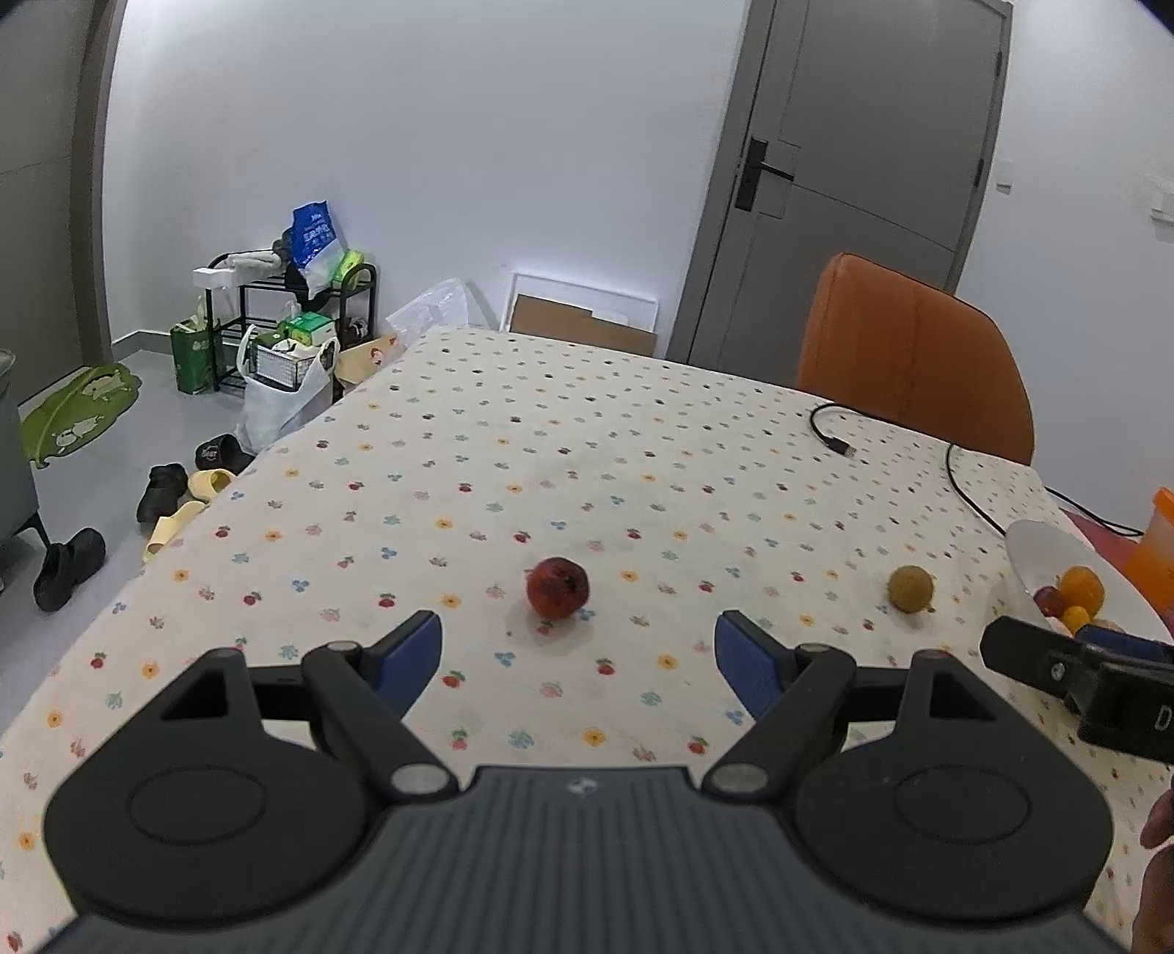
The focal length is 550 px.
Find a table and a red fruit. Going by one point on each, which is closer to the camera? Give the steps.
Table: at (661, 441), depth ≈ 36.6 cm
Red fruit: at (558, 588), depth ≈ 20.7 cm
Compare the depths: 20.7 < 36.6
Answer: red fruit
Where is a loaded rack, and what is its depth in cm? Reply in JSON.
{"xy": [294, 323], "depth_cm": 144.9}
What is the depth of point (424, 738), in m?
0.159
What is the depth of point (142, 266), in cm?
168.7
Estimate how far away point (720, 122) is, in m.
1.301
